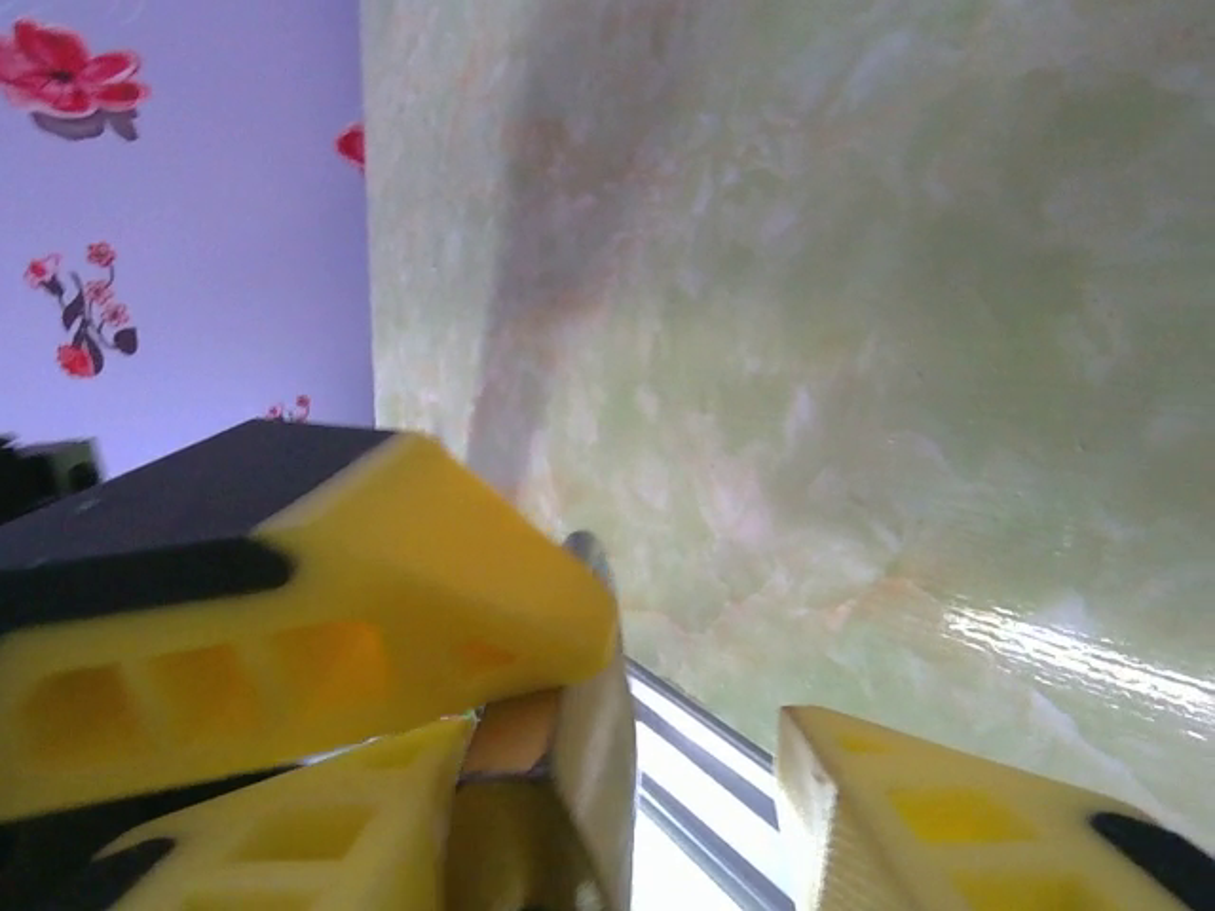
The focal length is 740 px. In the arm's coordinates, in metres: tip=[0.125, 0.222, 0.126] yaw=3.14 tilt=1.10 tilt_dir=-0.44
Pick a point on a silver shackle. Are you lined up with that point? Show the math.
Silver shackle: pixel (602, 750)
Where the gripper would land if lowered vertically: (626, 746)
Error right in the picture ≈ 0.007 m, after correcting for the viewing angle (in raw pixels, the point is left of the landing spot)
Error up in the picture ≈ 0.004 m
Picture right, in the arm's axes = (cos(yaw), sin(yaw)) = (cos(3.14), sin(3.14)) = (-1.000, 0.002)
Picture up, in the arm's axes = (-sin(yaw), cos(yaw)) = (-0.002, -1.000)
Move = error right × picture right + error up × picture up = 0.007 × (-1.000, 0.002) + 0.004 × (-0.002, -1.000) = (-0.007, -0.004) m
Goal = tip + move = (0.125, 0.222) + (-0.007, -0.004) = (0.118, 0.218) m
Distance to move = √((-0.007)² + (-0.004)²) = 0.008 m
Lined up (within 0.02 m)? 0.008 < 0.02, so yes
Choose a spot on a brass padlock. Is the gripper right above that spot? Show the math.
Brass padlock: pixel (517, 729)
Where the gripper would land if lowered vertically: (626, 746)
Error right in the picture ≈ 0.011 m, after correcting for the viewing angle (in raw pixels, the point is left of the landing spot)
Error up in the picture ≈ 0.010 m
Picture right, in the arm's axes = (cos(yaw), sin(yaw)) = (cos(3.14), sin(3.14)) = (-1.000, 0.002)
Picture up, in the arm's axes = (-sin(yaw), cos(yaw)) = (-0.002, -1.000)
Move = error right × picture right + error up × picture up = 0.011 × (-1.000, 0.002) + 0.010 × (-0.002, -1.000) = (-0.011, -0.010) m
Goal = tip + move = (0.125, 0.222) + (-0.011, -0.010) = (0.114, 0.212) m
Distance to move = √((-0.011)² + (-0.010)²) = 0.015 m
Lined up (within 0.02 m)? 0.015 < 0.02, so yes
